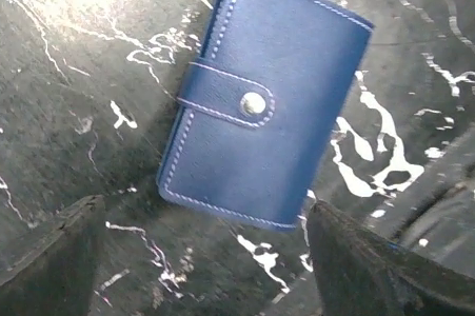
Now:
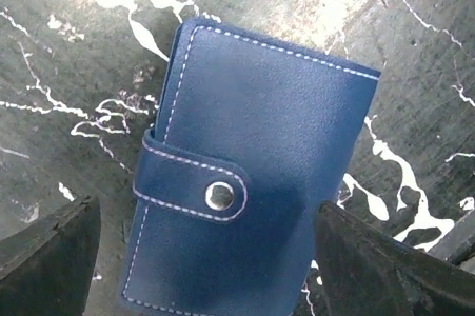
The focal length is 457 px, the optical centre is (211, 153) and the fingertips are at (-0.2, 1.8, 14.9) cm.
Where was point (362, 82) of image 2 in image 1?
[362, 30]
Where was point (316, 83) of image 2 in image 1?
[329, 26]
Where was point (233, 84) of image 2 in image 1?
[269, 20]
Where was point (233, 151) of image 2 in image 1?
[265, 70]
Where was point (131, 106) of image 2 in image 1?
[178, 42]
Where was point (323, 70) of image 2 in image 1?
[335, 16]
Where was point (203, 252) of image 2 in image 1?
[233, 152]
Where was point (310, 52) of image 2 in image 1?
[325, 1]
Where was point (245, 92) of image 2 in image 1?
[278, 27]
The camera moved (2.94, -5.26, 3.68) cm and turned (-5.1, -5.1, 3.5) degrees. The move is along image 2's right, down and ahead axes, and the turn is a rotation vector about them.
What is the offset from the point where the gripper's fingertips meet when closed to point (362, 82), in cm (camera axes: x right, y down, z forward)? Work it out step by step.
In image 1: (362, 30)
Lens distortion: small
Without the rotation = (362, 30) rotated by (5.1, 5.1, -3.5) degrees = (404, -31)
Disparity in y = -31 - 82 = -113 px
Pixels from centre = -31 - 153 = -184 px
Depth = (focal length * move down - pixels from centre * move ahead) / disparity = (457 * (-5.26) - (-184) * 3.68) / (-113) = (-2403.82 - (-677.12)) / (-113) = -1726.7 / (-113) = 15.3 cm
Right of the camera = (x - centre x) * depth / focal length = (362 - 211) * 15.3 / 457 = 5.1 cm
Down from the camera = (y - centre y) * depth / focal length = (82 - 153) * 15.3 / 457 = -2.4 cm
Offset = (right, down, depth) - fingertips = (5.1, -2.4, 15.3) - (-0.2, 1.8, 14.9) = (5.3, -4.2, 0.4) cm
Between the fingers? no
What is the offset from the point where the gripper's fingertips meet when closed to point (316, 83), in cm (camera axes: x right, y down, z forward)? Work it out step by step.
In image 1: (329, 26)
Lens distortion: small
Without the rotation = (329, 26) rotated by (5.1, 5.1, -3.5) degrees = (368, -32)
Disparity in y = -32 - 83 = -115 px
Pixels from centre = -32 - 153 = -185 px
Depth = (focal length * move down - pixels from centre * move ahead) / disparity = (457 * (-5.26) - (-185) * 3.68) / (-115) = (-2403.82 - (-680.8)) / (-115) = -1723.02 / (-115) = 15.0 cm
Right of the camera = (x - centre x) * depth / focal length = (316 - 211) * 15.0 / 457 = 3.4 cm
Down from the camera = (y - centre y) * depth / focal length = (83 - 153) * 15.0 / 457 = -2.3 cm
Offset = (right, down, depth) - fingertips = (3.4, -2.3, 15.0) - (-0.2, 1.8, 14.9) = (3.6, -4.1, 0.1) cm
Between the fingers? no
